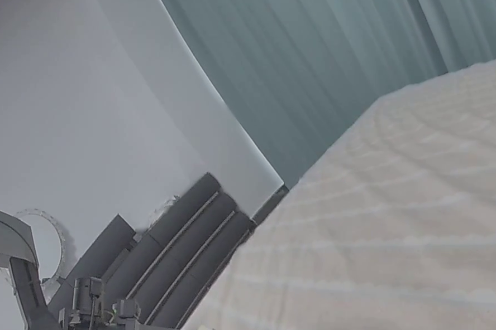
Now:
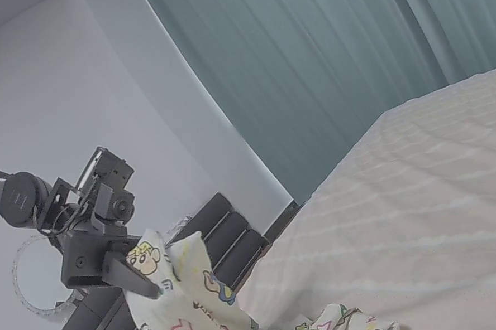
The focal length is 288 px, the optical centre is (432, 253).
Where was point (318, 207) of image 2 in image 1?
[303, 194]
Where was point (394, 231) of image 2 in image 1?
[379, 227]
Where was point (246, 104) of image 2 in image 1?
[239, 83]
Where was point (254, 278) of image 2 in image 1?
[233, 267]
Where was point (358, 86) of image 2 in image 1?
[355, 70]
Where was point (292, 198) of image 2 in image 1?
[283, 182]
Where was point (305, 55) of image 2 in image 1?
[302, 35]
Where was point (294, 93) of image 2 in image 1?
[289, 74]
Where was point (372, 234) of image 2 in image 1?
[356, 228]
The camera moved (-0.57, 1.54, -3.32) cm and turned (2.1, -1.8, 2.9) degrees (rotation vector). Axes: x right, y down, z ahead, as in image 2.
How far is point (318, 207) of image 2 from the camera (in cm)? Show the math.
In image 1: (303, 194)
Lens distortion: too large to triangulate
Depth: about 74.2 cm
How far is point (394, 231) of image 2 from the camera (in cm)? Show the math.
In image 1: (379, 227)
Lens distortion: small
Corrected for the turn = (379, 227) rotated by (-2.1, 1.8, -2.9) degrees = (387, 240)
Parallax in y = 240 - 231 = 9 px, too small to triangulate
Depth: about 45.9 cm
